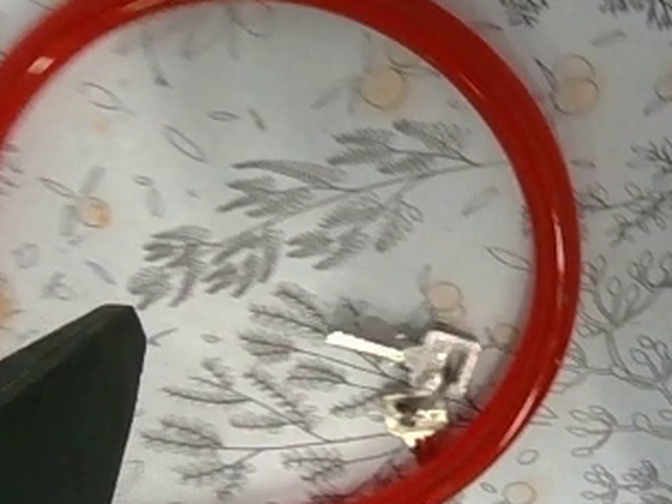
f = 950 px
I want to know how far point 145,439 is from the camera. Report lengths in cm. 29.7 cm
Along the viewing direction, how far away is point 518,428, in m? 0.261 m
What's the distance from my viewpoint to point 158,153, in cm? 25.5 cm
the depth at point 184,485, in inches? 11.9 in
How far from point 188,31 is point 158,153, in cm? 3.5 cm
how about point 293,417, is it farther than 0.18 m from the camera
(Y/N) Y
